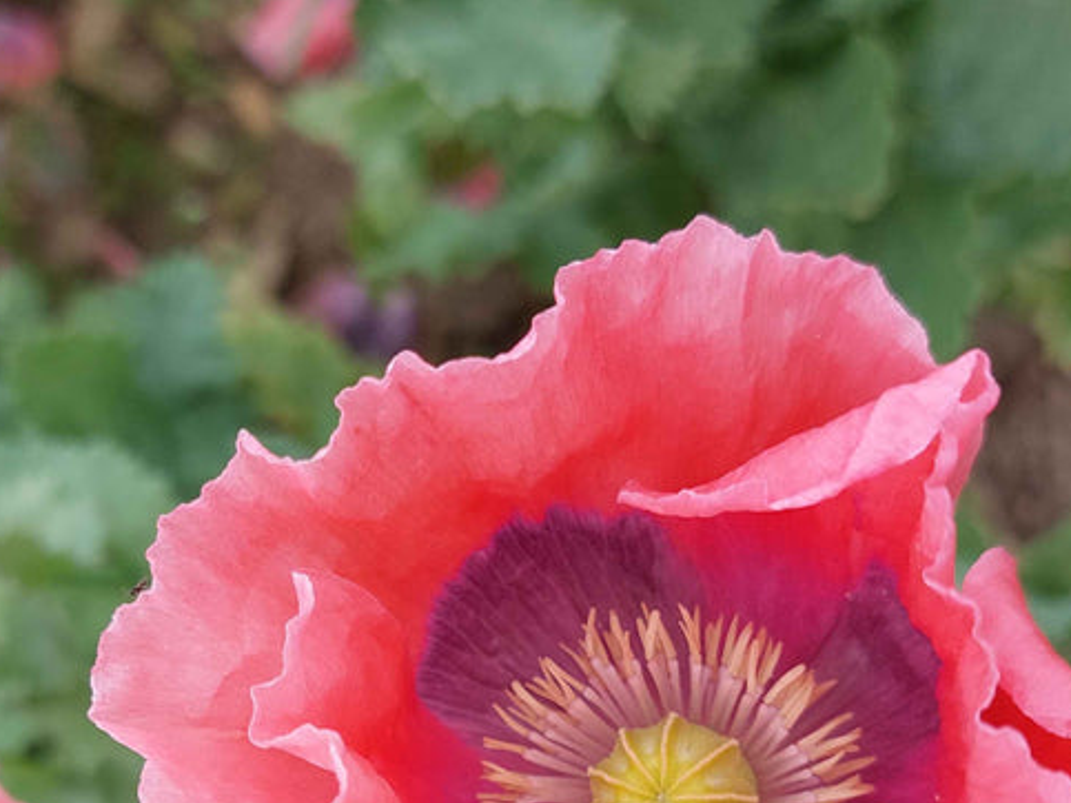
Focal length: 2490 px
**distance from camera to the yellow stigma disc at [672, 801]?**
238 mm

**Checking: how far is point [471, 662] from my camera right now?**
241 mm

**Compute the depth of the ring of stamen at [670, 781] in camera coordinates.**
239 mm

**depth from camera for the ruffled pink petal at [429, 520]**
224 mm

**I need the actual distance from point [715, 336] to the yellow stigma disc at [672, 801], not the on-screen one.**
48 mm

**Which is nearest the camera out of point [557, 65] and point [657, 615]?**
point [657, 615]

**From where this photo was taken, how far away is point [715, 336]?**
211 mm

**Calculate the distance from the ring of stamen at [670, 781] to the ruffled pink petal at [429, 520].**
36 mm

